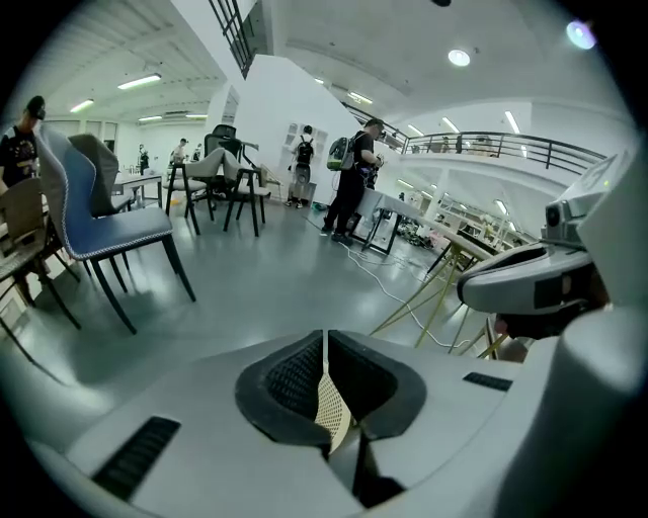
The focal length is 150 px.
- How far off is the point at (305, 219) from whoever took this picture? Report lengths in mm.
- 2828 mm
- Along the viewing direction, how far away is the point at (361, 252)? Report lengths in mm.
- 2067 mm
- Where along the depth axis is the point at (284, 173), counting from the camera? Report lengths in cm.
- 358.3 cm
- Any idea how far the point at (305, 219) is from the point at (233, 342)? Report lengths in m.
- 2.495 m
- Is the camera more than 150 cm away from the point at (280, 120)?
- Yes
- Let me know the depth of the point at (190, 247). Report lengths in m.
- 1.074 m
